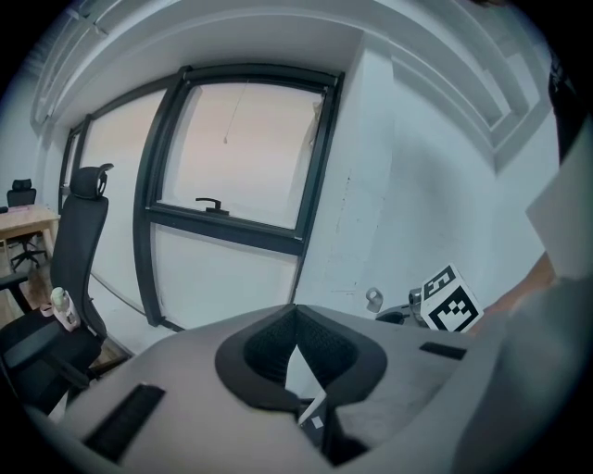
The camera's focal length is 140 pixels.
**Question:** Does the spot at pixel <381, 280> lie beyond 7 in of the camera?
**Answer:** yes

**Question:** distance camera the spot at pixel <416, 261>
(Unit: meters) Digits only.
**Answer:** 0.381

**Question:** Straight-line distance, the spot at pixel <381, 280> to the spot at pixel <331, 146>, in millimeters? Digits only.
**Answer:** 535

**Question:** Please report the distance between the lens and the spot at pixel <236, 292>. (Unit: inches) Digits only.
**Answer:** 27.2

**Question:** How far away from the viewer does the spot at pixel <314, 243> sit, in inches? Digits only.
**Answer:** 18.8

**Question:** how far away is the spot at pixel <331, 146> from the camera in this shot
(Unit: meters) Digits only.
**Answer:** 0.512

